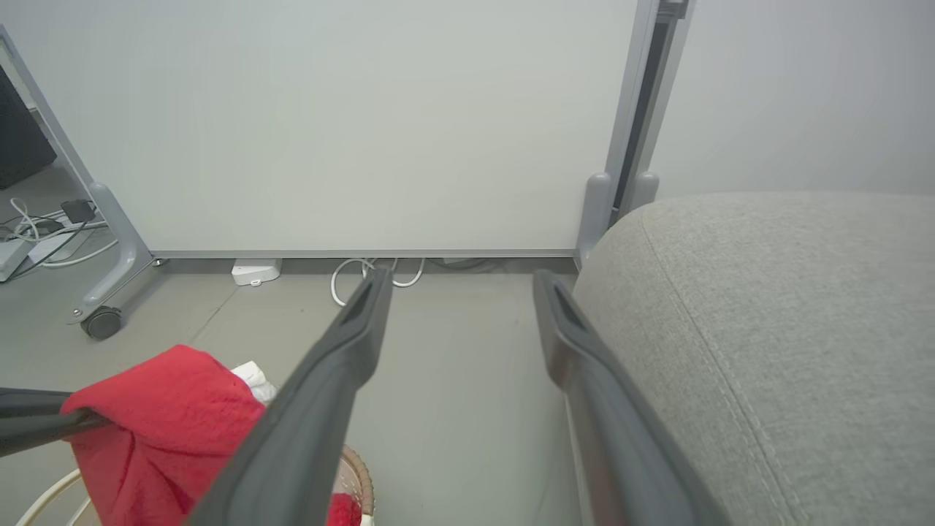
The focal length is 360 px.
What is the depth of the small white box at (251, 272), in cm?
74.2
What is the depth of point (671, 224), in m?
0.30
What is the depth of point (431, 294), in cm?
73.6
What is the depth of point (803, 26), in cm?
45.8
